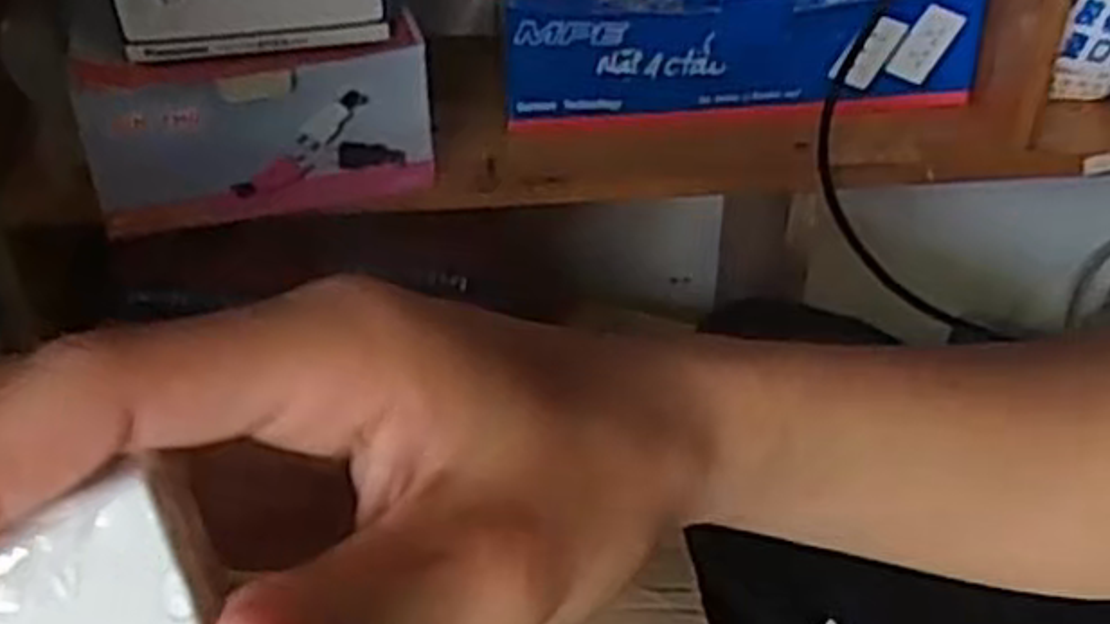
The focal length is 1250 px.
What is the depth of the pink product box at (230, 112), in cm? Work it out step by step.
Edge pixels: (80, 140), (432, 114)
True size ≈ 19.2 cm
Size in the image = √((432 − 80)² + (140 − 114)²) = 353 px
Distance = focal length × true size / size in the image = 1250 × 19.2 / 353 = 68.0 cm
